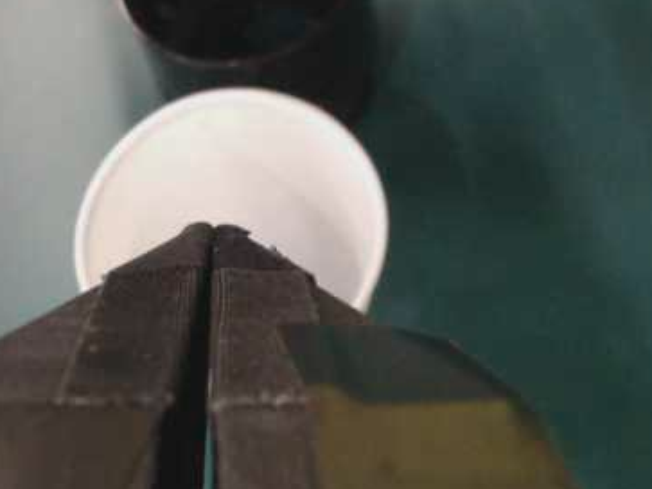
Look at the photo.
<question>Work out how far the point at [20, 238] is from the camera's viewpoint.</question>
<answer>369 mm</answer>
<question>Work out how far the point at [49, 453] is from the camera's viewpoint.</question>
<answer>63 mm</answer>
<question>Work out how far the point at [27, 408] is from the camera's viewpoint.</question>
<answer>68 mm</answer>
